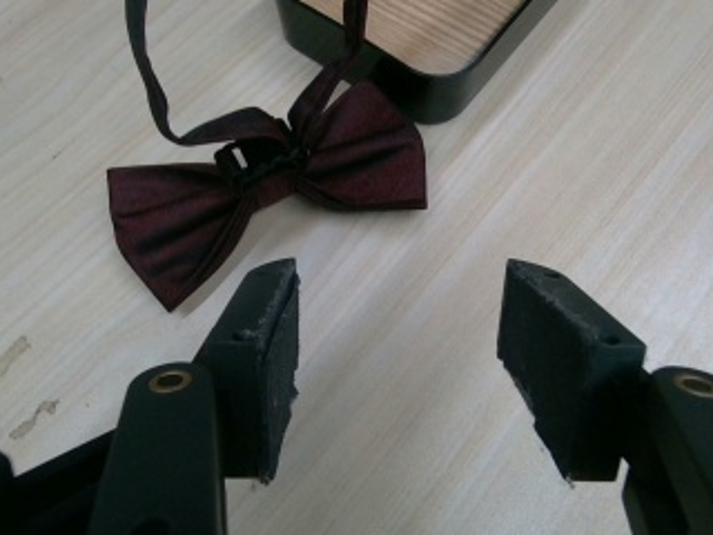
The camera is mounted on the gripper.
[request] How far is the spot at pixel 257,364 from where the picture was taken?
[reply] I'd estimate 73mm.
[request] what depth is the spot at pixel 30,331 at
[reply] Maybe 181mm.
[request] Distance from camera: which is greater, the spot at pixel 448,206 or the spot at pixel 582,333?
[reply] My answer is the spot at pixel 448,206.
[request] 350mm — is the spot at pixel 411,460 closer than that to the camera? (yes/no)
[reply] Yes
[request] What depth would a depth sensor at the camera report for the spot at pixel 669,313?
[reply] The camera is 178mm from the spot at pixel 669,313.
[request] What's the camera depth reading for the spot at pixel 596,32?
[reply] Looks like 222mm.
